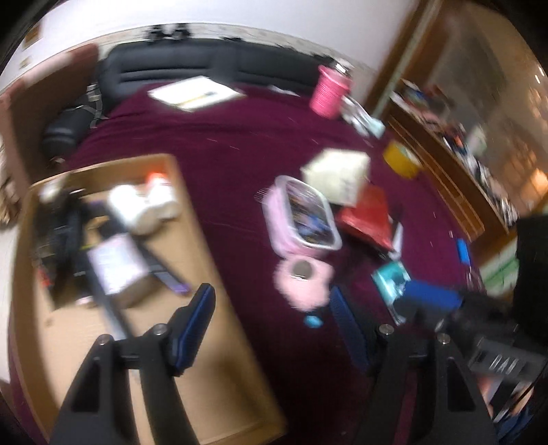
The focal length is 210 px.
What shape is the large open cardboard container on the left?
Rectangular.
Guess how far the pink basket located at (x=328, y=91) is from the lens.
I'd estimate 46.8 cm.
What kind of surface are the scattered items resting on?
A dark purple or maroon cloth-like surface.
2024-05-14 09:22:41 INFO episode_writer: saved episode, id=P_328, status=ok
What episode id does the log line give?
The log line gives the episode id as P_328.
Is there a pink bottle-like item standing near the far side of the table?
Yes, there is.
